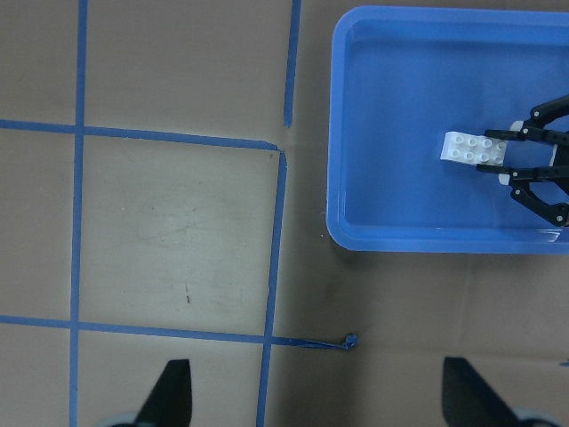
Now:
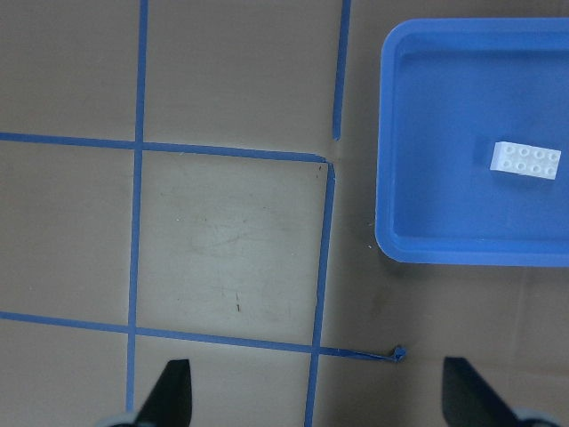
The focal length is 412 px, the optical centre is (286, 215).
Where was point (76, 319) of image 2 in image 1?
[13, 315]
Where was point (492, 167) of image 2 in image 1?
[442, 157]
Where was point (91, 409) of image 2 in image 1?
[31, 409]
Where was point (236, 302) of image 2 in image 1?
[186, 294]
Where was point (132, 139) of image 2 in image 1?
[72, 122]
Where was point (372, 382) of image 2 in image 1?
[324, 370]
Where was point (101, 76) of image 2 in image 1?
[37, 54]
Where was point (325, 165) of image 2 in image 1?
[277, 152]
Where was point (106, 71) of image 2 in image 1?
[42, 49]
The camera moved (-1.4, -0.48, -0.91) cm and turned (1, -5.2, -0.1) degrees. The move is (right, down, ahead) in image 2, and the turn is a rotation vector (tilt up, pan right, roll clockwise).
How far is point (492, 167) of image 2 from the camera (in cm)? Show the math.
Same point in image 1: (442, 157)
Lens distortion: small
Without the rotation = (442, 157) rotated by (-1, 5.2, 0.1) degrees = (486, 162)
Parallax in x = 486 − 492 = -6 px, too small to triangulate
Depth ≈ 47.2 cm
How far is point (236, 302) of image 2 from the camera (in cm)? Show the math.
Same point in image 1: (186, 294)
Lens distortion: small
Without the rotation = (186, 294) rotated by (-1, 5.2, 0.1) degrees = (224, 300)
Parallax in x = 224 − 236 = -12 px
Pixels from centre = 224 − 286 = -62 px
Depth = (focal length × move right − pixels from centre × move ahead) ÷ parallax = (412 × (-1.4) − (-62) × (-0.91)) ÷ (-12) = (-576.8 − 56.42) ÷ (-12) = -633.22 ÷ (-12) = 52.8 cm
